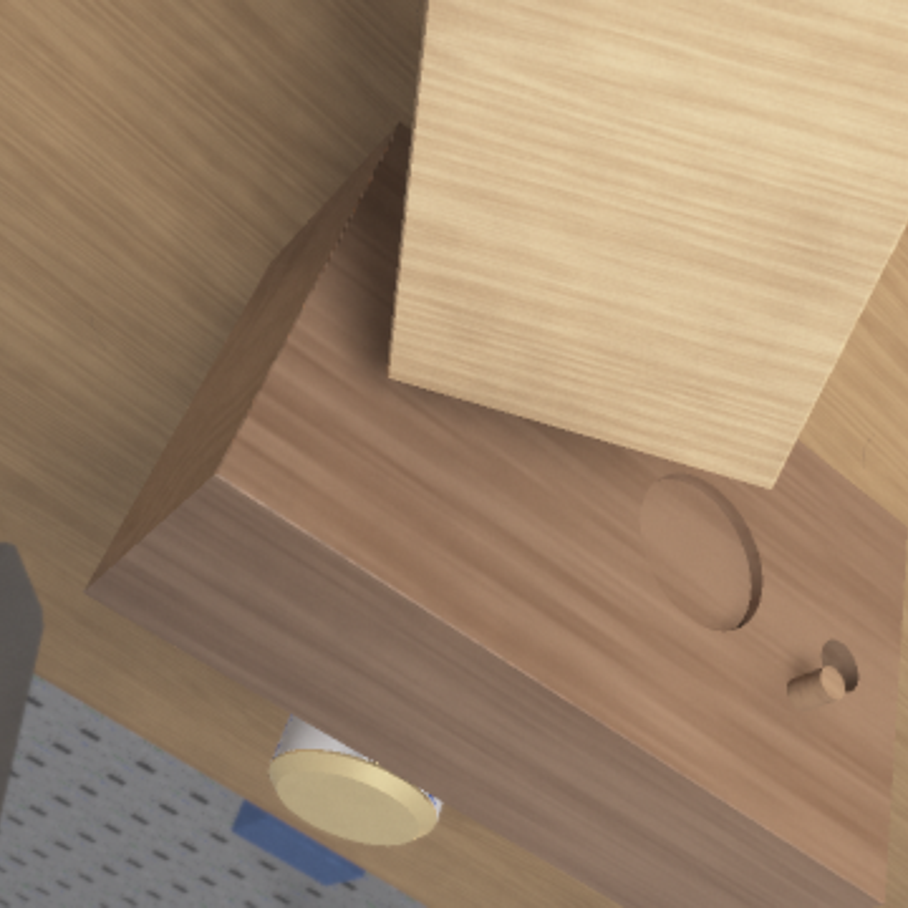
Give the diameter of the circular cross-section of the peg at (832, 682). ~0.010 m
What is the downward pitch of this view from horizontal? ~38 degrees
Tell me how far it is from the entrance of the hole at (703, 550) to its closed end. ~0.005 m
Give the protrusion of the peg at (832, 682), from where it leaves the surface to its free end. ~0.012 m
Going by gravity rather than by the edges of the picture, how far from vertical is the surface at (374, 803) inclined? ~89 degrees
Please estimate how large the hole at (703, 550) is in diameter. ~0.047 m
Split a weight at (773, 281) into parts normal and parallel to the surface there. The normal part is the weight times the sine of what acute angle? ~90 degrees
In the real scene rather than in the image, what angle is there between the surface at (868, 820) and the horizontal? ~90 degrees
